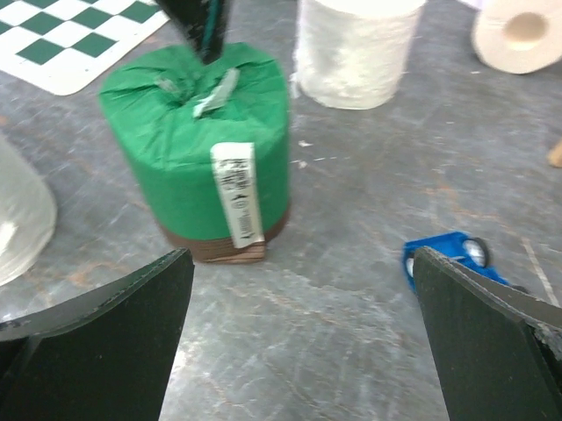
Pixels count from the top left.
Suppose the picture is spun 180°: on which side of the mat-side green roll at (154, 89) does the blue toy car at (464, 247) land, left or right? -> left
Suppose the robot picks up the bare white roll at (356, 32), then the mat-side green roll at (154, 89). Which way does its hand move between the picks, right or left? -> left
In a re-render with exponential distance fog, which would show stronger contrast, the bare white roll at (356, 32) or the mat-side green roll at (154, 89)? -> the mat-side green roll
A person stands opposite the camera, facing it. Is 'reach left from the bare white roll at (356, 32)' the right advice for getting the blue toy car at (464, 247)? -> yes
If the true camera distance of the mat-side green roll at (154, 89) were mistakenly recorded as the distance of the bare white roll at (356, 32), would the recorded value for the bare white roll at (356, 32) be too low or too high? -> too low
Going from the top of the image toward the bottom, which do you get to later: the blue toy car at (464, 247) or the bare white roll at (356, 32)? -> the blue toy car
